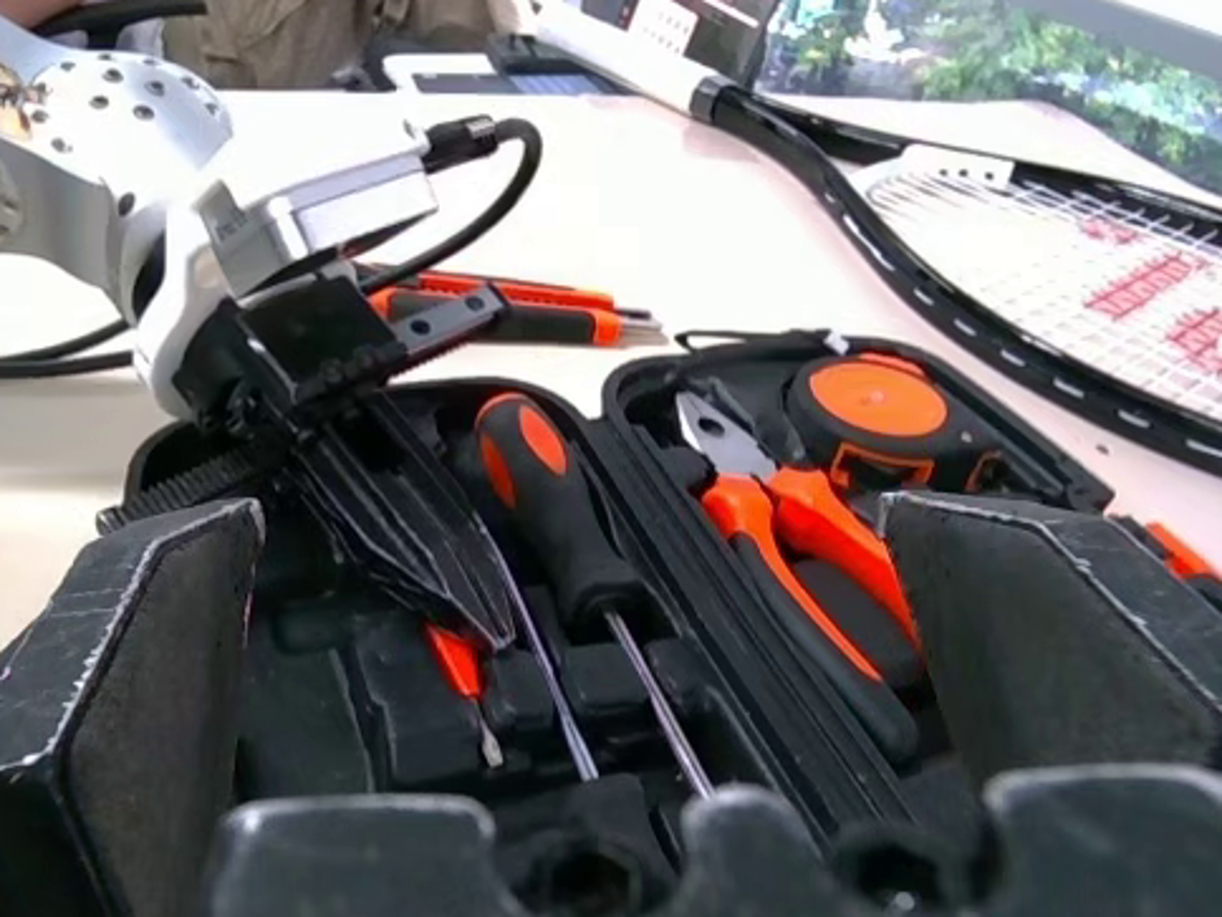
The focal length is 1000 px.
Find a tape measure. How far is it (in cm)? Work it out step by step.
Location: (874, 420)
Edges: (790, 420), (987, 424)
Span in the image = √((987 - 790)² + (424 - 420)²) = 197 px
Physical span ≈ 6.6 cm
Distance from the camera = focal length × physical span / span in the image = 1000 × 6.6 / 197 = 33.5 cm
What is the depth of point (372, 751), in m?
0.231
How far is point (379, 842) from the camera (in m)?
0.048
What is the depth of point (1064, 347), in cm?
42.5
